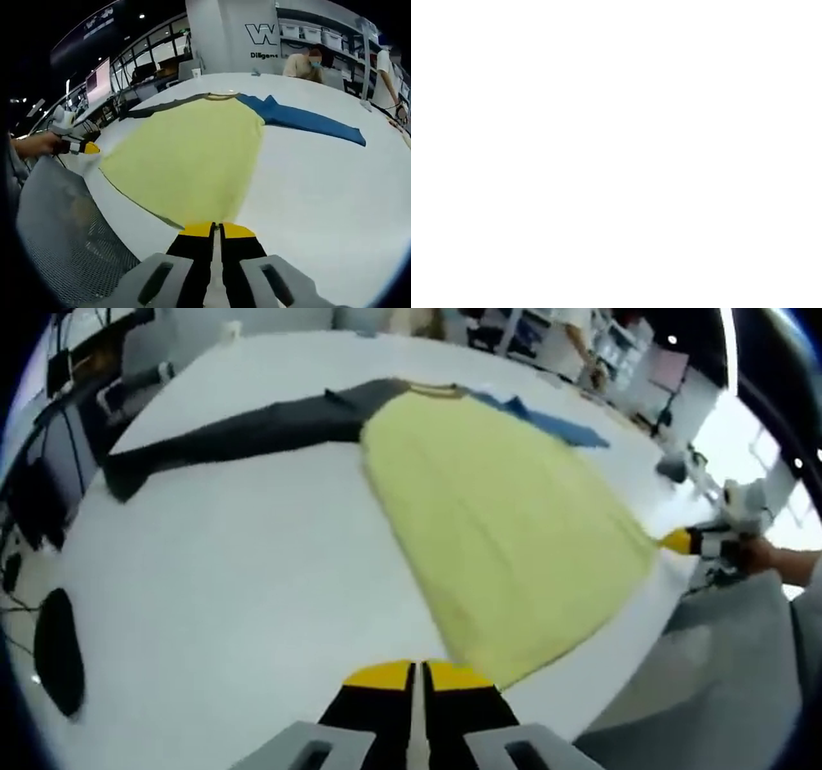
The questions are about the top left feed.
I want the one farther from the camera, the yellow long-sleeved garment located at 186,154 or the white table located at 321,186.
yellow long-sleeved garment
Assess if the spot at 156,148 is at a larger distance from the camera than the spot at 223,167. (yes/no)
Yes.
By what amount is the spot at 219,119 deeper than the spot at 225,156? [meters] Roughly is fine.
0.07
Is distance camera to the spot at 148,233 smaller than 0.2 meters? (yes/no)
Yes.
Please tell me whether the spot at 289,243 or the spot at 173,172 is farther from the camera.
spot at 173,172
